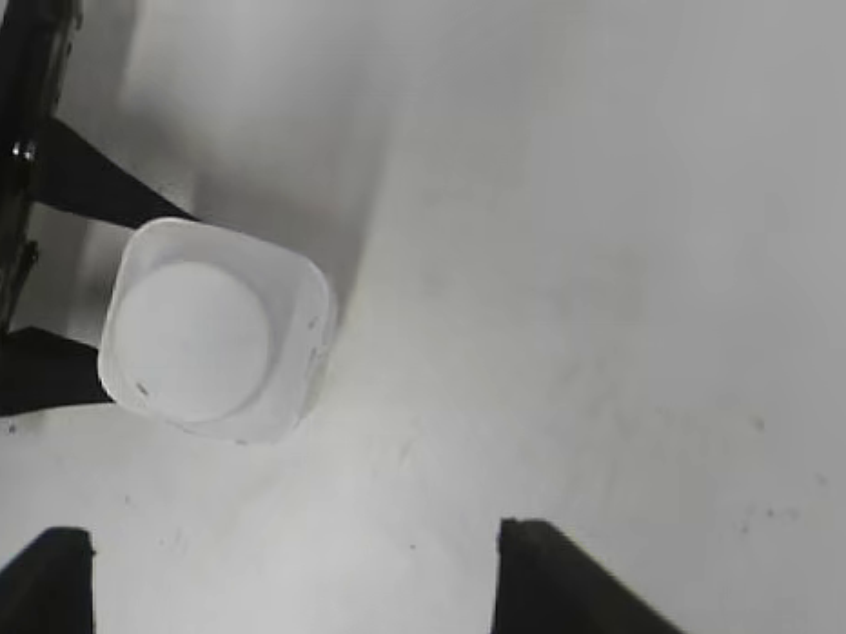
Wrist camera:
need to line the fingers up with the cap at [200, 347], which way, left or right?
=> Looks like left.
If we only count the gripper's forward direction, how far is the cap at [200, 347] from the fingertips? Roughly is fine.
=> Roughly 10 cm.
